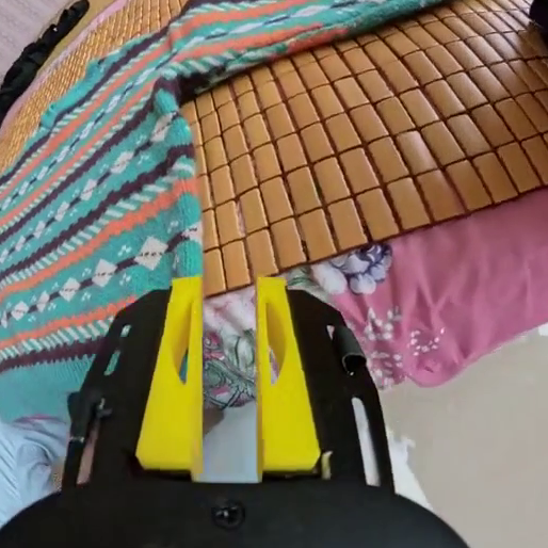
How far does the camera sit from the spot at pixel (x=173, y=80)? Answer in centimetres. 31.3 centimetres
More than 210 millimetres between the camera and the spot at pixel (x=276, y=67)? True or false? True
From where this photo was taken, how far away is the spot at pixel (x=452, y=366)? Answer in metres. 0.242 metres
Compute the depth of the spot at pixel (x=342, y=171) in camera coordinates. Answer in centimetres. 26.2 centimetres
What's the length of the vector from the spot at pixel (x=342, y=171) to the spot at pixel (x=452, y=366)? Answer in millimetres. 201 millimetres
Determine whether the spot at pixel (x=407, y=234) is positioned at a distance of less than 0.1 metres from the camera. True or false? False
